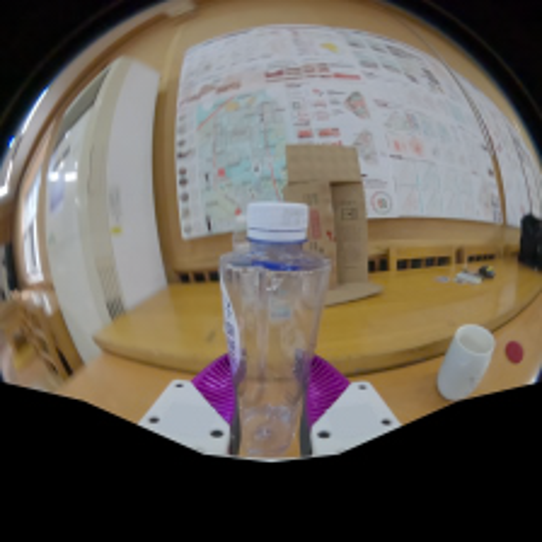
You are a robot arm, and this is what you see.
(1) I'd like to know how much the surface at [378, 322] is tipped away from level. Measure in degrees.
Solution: 0
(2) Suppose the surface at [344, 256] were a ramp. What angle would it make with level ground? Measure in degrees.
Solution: 89
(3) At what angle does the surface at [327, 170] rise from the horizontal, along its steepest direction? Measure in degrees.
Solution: 87
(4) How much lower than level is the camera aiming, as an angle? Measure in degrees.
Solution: 14
